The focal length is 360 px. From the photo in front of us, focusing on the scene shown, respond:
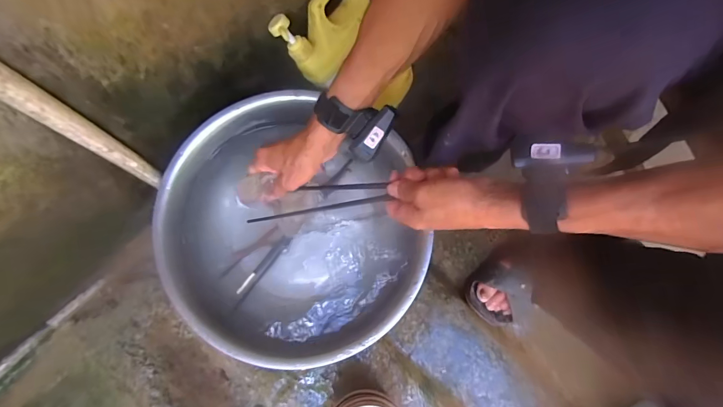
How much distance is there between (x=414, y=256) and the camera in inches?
20.12

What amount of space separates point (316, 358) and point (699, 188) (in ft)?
1.385

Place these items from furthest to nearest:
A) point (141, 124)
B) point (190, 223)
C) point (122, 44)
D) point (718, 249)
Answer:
point (190, 223) > point (141, 124) > point (122, 44) > point (718, 249)

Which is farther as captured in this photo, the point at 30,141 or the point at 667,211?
the point at 30,141

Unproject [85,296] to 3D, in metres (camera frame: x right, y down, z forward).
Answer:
(-0.483, 0.162, 0.638)

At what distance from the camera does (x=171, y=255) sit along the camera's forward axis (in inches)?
19.92

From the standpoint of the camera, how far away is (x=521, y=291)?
605mm

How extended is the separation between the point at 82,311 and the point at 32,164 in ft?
1.212

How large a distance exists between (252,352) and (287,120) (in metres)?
0.331

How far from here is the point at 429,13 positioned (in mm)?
329

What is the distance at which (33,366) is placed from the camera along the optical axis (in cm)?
61.2

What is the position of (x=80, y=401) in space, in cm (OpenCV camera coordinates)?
(-46.5, 32.8, 60.3)

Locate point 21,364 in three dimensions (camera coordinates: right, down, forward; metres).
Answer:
(-0.571, 0.270, 0.612)

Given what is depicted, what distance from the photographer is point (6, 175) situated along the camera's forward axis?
1.179 ft

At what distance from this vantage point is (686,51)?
195 mm

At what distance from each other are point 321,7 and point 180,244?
1.273ft

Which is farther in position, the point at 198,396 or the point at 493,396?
the point at 198,396

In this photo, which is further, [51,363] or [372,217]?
[51,363]

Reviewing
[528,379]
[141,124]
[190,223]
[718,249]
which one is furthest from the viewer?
[528,379]

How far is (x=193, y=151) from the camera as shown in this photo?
0.511m

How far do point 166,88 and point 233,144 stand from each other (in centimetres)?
12.5

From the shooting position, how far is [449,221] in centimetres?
37.9

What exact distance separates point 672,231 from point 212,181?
533 millimetres
